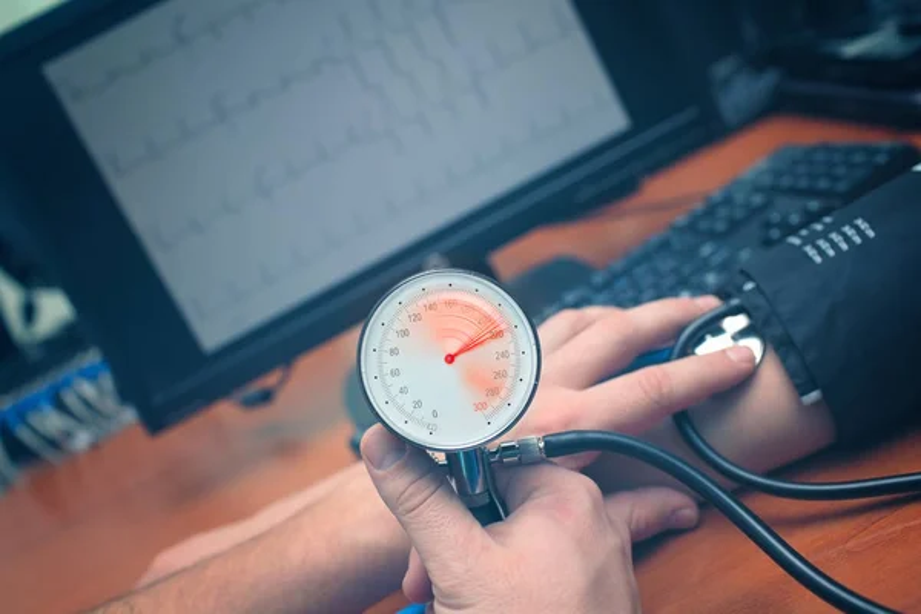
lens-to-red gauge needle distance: 15in
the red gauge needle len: 1in
